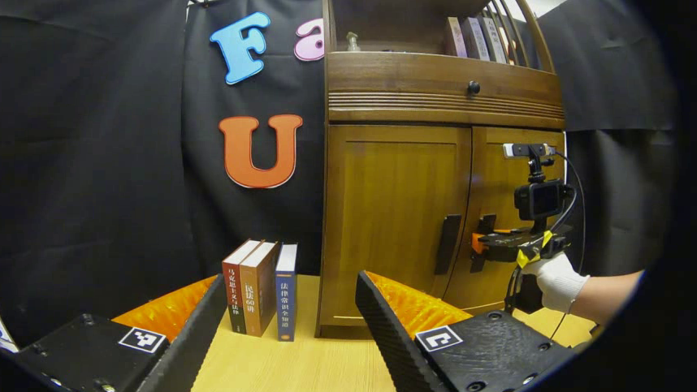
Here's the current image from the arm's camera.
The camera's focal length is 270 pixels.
I'd like to know which is nearer the camera: point (x=192, y=31) or the small round knob at (x=473, y=87).
1: the small round knob at (x=473, y=87) 2: point (x=192, y=31)
1: the small round knob at (x=473, y=87)
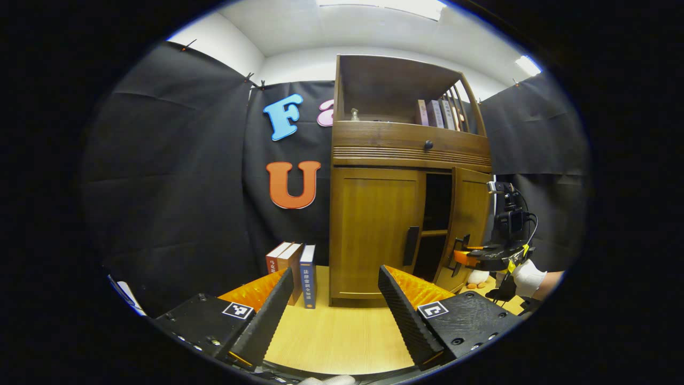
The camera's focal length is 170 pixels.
I'd like to know which is nearer the camera: point (x=289, y=308) or point (x=250, y=235).
1: point (x=289, y=308) 2: point (x=250, y=235)
1: point (x=289, y=308)
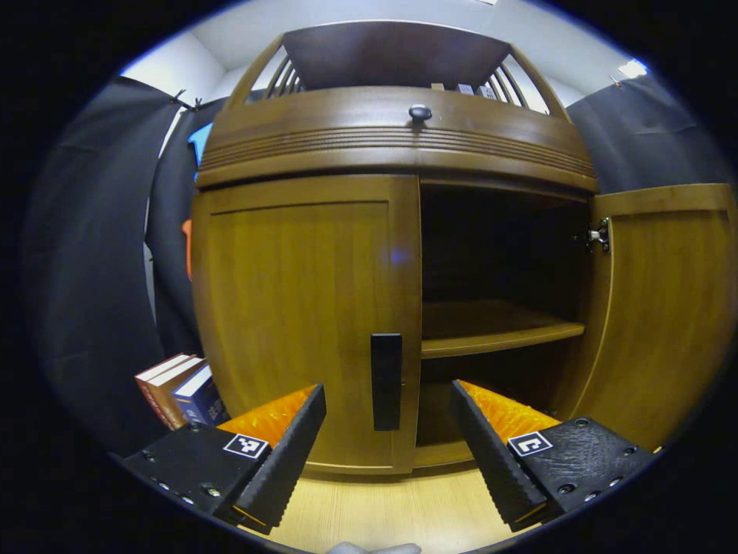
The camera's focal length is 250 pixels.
I'd like to know which is nearer the camera: the shelf at (x=495, y=327) or the round knob at (x=420, y=113).
1: the round knob 2: the shelf
1: the round knob
